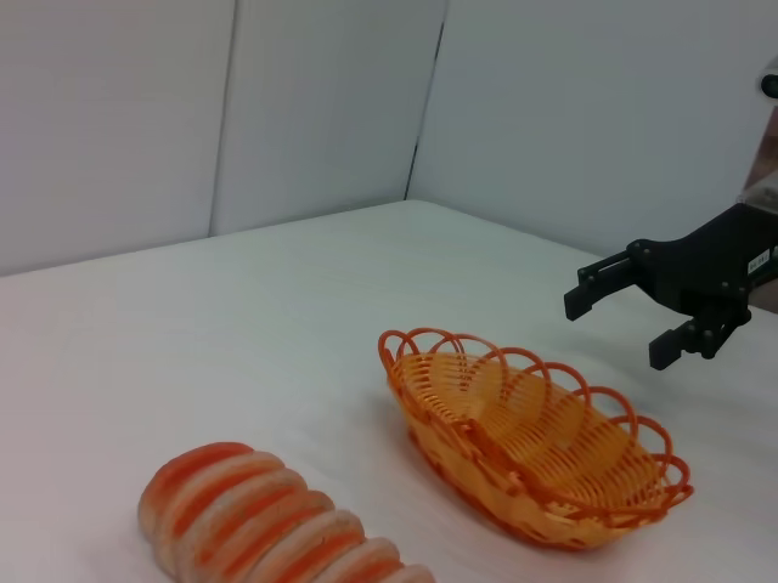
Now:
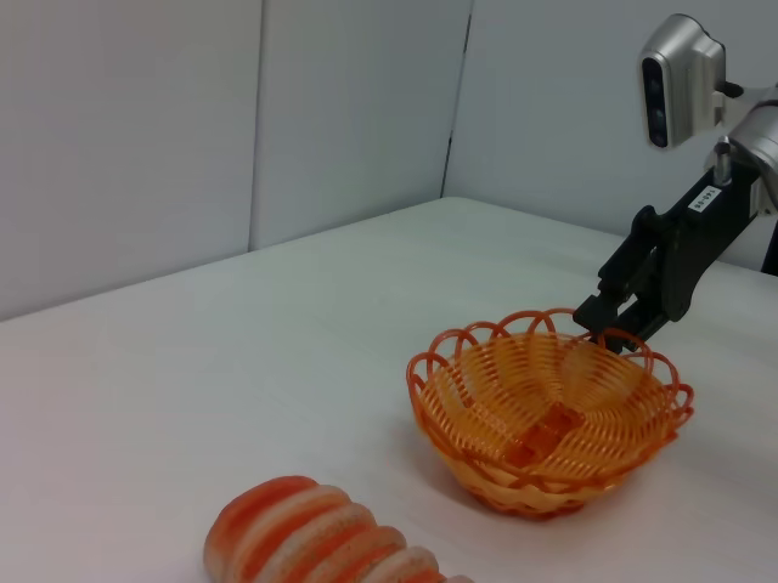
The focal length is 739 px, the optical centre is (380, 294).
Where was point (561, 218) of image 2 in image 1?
[519, 227]
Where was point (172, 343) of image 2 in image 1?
[124, 318]
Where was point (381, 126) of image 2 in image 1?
[349, 125]
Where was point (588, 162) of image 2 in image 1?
[549, 175]
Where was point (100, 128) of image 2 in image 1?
[66, 101]
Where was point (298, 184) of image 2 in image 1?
[263, 174]
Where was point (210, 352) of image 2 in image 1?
[162, 329]
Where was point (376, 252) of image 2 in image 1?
[336, 246]
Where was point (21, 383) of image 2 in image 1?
out of view
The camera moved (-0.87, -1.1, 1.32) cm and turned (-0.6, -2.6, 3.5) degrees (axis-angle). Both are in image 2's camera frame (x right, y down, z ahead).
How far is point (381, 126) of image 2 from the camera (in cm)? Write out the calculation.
Same point in image 1: (349, 125)
Lens distortion: small
With the camera's turn undone = (349, 125) rotated by (0.6, 2.6, -3.5) degrees = (372, 118)
Parallax in x = 372 - 381 = -9 px, too small to triangulate
Depth by eye ≈ 77.1 cm
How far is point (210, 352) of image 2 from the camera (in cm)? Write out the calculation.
Same point in image 1: (162, 329)
Lens distortion: small
With the camera's turn undone = (162, 329) rotated by (0.6, 2.6, -3.5) degrees = (200, 333)
Parallax in y = 333 - 352 = -19 px
Pixels from centre = 333 - 294 = 39 px
Depth = (focal length × move down - pixels from centre × move ahead) / parallax = (739 × (-1.1) - 39 × 1.32) / (-19) = (-812.9 - 51.48) / (-19) = -864.38 / (-19) = 45.5 cm
